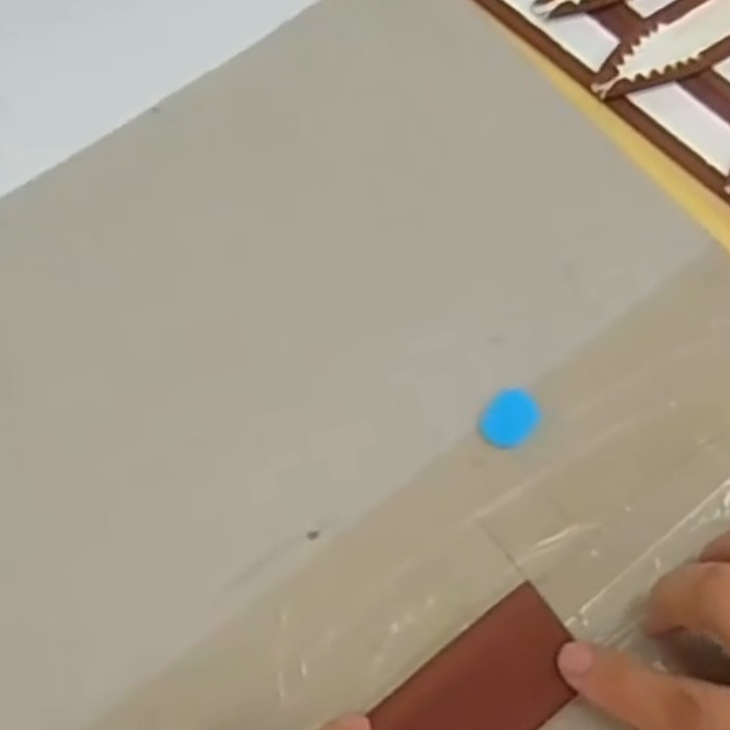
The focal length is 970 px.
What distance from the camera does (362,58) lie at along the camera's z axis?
0.401 m

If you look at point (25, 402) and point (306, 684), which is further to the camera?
point (25, 402)

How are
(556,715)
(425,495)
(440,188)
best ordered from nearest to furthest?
(556,715) → (425,495) → (440,188)

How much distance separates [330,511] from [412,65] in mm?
186

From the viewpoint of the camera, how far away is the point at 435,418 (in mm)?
343

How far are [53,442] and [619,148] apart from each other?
9.09 inches

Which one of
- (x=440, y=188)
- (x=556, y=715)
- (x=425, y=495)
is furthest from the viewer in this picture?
(x=440, y=188)

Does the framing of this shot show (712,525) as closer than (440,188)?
Yes

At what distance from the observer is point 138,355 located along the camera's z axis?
35.8cm

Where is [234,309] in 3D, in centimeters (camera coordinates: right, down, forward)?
(-4.5, -2.1, 36.4)

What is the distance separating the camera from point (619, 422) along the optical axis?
13.02 inches

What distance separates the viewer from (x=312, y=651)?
320 mm

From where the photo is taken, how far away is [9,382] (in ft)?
1.165

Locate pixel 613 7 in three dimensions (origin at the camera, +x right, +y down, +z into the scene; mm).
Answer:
(105, -152, 394)

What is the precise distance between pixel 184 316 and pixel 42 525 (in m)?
0.082

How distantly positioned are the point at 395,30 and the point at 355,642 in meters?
0.243

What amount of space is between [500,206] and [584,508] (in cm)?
12.1

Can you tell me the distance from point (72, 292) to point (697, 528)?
0.761 ft

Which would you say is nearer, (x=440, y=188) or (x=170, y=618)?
(x=170, y=618)

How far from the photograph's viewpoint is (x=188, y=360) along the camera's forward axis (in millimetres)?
357

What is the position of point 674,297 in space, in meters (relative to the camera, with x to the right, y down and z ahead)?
(0.113, -0.024, 0.344)

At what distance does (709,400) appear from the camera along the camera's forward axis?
331 millimetres

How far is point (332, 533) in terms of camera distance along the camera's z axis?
33.2 centimetres
